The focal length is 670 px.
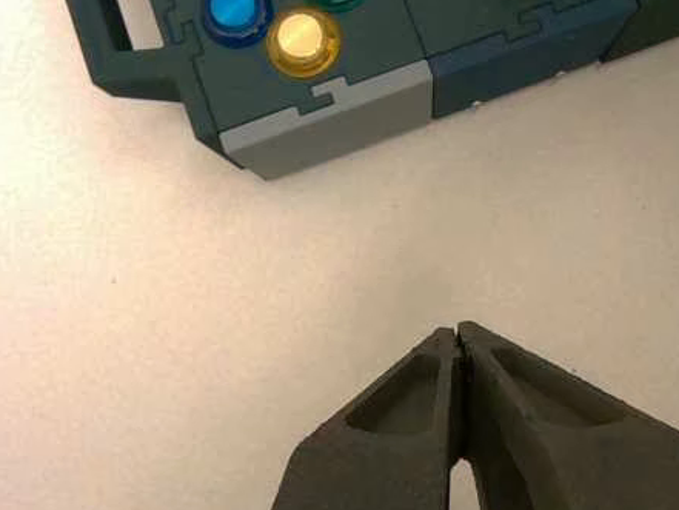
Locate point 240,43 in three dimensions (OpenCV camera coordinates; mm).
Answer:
(-43, -94, 301)

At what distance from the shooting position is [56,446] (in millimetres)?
395

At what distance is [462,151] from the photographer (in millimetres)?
376

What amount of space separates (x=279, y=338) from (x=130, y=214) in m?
0.112

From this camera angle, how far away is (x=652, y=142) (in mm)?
362

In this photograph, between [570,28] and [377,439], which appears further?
[570,28]

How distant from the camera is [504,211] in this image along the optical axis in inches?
14.61

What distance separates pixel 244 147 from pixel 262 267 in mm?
99

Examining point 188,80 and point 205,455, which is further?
point 205,455

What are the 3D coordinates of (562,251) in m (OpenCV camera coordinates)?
(0.126, -0.002, 0.366)

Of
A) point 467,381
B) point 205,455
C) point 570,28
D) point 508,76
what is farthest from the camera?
point 205,455

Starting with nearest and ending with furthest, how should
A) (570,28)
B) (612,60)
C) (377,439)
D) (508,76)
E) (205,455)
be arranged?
(377,439)
(570,28)
(508,76)
(612,60)
(205,455)

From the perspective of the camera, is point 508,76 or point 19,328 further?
point 19,328

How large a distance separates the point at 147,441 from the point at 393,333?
0.150 metres

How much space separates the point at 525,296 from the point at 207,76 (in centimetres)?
20.3

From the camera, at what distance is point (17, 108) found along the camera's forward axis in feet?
1.343

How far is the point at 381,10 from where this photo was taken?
0.976ft

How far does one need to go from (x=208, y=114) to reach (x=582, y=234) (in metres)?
0.211

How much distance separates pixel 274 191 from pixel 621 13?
0.206m

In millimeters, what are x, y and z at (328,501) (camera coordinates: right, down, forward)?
(-1, 27, 74)

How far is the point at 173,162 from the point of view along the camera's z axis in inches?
15.60

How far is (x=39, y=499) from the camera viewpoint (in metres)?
0.394

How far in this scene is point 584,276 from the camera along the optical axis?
0.364m
